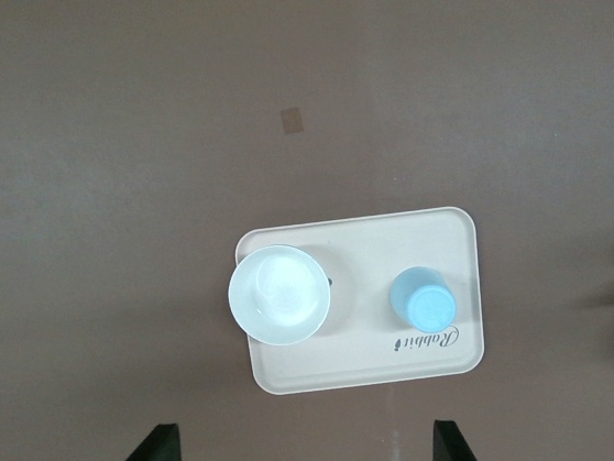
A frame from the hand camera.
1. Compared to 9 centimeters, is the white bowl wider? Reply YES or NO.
YES.
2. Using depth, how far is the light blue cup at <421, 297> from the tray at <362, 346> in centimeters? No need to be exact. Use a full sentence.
The straight-line distance between the light blue cup at <421, 297> and the tray at <362, 346> is 13 centimeters.
